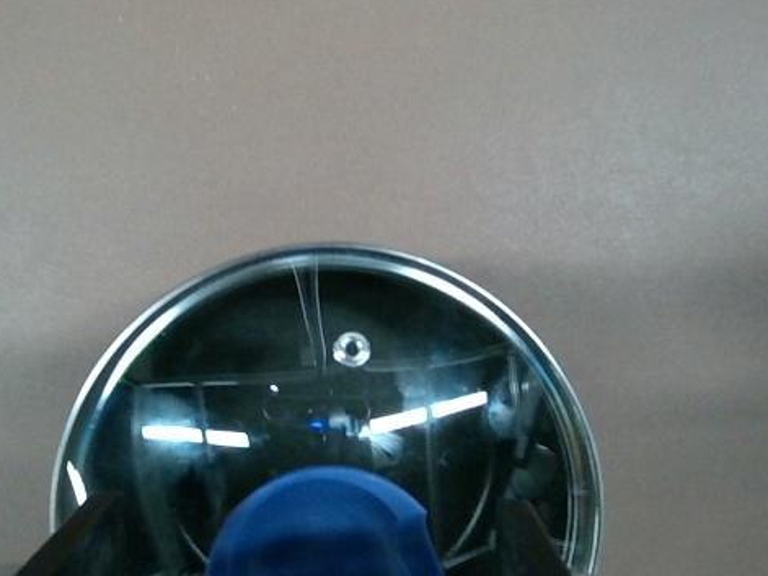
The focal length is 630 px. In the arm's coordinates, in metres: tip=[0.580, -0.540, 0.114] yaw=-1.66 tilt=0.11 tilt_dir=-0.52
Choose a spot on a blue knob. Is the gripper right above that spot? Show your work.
Blue knob: pixel (325, 573)
Going straight down, the gripper lands at: (311, 534)
Error right in the image: about 0.003 m
Error up in the image: about -0.004 m
Image right, in the arm's axes = (cos(yaw), sin(yaw)) = (cos(-1.66), sin(-1.66)) = (-0.089, -0.996)
Image up, in the arm's axes = (-sin(yaw), cos(yaw)) = (0.996, -0.089)
Move = error right * image right + error up * image up = 0.003 * (-0.089, -0.996) + (-0.004) * (0.996, -0.089) = (-0.004, -0.003) m
Goal = tip + move = (0.580, -0.540) + (-0.004, -0.003) = (0.576, -0.543) m
Distance to move = sqrt((-0.004)^2 + (-0.003)^2) = 0.005 m
Lined up (within 0.02 m)? 0.005 < 0.02, so yes
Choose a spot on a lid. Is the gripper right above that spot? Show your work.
Lid: pixel (362, 358)
Going straight down, the gripper lands at: (311, 534)
Error right in the image: about 0.016 m
Error up in the image: about 0.043 m
Image right, in the arm's axes = (cos(yaw), sin(yaw)) = (cos(-1.66), sin(-1.66)) = (-0.089, -0.996)
Image up, in the arm's axes = (-sin(yaw), cos(yaw)) = (0.996, -0.089)
Move = error right * image right + error up * image up = 0.016 * (-0.089, -0.996) + 0.043 * (0.996, -0.089) = (0.041, -0.020) m
Goal = tip + move = (0.580, -0.540) + (0.041, -0.020) = (0.621, -0.560) m
Distance to move = sqrt(0.041^2 + (-0.020)^2) = 0.046 m
Lined up (within 0.02 m)? 0.046 >= 0.02, so no
